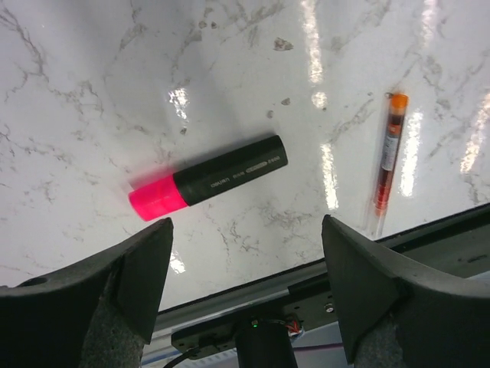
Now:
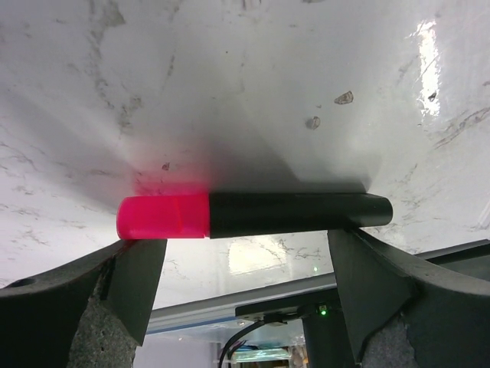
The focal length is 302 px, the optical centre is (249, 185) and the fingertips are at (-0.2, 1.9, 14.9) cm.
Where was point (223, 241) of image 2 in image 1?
[193, 220]
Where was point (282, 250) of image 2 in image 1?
[232, 237]
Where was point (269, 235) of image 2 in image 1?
[227, 214]
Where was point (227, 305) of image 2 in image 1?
[165, 330]
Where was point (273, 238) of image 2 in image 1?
[229, 219]
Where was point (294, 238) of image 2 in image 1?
[244, 221]
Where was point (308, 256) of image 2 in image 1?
[250, 249]
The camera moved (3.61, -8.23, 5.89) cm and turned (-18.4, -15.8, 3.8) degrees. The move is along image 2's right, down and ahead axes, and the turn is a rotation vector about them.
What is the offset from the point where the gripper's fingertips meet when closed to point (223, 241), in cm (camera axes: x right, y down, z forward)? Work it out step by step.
Match in image 1: (193, 220)
Lens distortion: small
With the camera's turn undone = (193, 220) rotated by (18.4, 15.8, -3.8) degrees = (277, 122)
Parallax in y = 122 - 241 = -119 px
Pixels from centre = 122 - 185 = -63 px
Depth = (focal length · move down - pixels from centre · move ahead) / parallax = (302 · (-8.23) - (-63) · 5.89) / (-119) = (-2485.46 - (-371.07)) / (-119) = -2114.39 / (-119) = 17.8 cm
Right of the camera = (x - centre x) · depth / focal length = (223 - 249) · 17.8 / 302 = -1.5 cm
Down from the camera = (y - centre y) · depth / focal length = (241 - 185) · 17.8 / 302 = 3.3 cm
From the fingertips = (right, down, depth) - fingertips = (-1.5, 3.3, 17.8) - (-0.2, 1.9, 14.9) = (-1.3, 1.4, 2.9) cm
Between the fingers? no
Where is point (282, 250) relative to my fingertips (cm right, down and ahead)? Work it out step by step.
Match in image 1: (232, 237)
Lens distortion: small
With the camera's turn undone = (232, 237) rotated by (18.4, 15.8, -3.8) degrees = (317, 137)
Parallax in y = 137 - 250 = -113 px
Pixels from centre = 137 - 185 = -48 px
Depth = (focal length · move down - pixels from centre · move ahead) / parallax = (302 · (-8.23) - (-48) · 5.89) / (-113) = (-2485.46 - (-282.72)) / (-113) = -2202.74 / (-113) = 19.5 cm
Right of the camera = (x - centre x) · depth / focal length = (282 - 249) · 19.5 / 302 = 2.1 cm
Down from the camera = (y - centre y) · depth / focal length = (250 - 185) · 19.5 / 302 = 4.2 cm
From the fingertips = (right, down, depth) - fingertips = (2.1, 4.2, 19.5) - (-0.2, 1.9, 14.9) = (2.3, 2.3, 4.6) cm
Between the fingers? no
